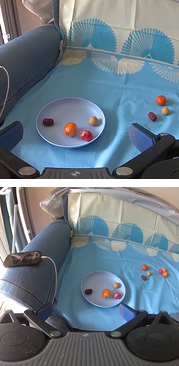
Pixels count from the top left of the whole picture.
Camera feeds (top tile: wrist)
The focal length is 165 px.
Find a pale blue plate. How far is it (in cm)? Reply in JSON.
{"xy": [56, 142], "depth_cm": 41.2}
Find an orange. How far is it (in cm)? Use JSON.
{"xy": [161, 100], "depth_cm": 50.5}
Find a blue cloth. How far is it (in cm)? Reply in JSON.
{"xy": [121, 92], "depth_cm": 59.1}
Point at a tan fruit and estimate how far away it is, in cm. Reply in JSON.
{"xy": [165, 111], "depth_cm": 46.7}
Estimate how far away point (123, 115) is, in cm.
49.0
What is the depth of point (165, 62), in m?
0.716
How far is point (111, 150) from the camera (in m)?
0.378
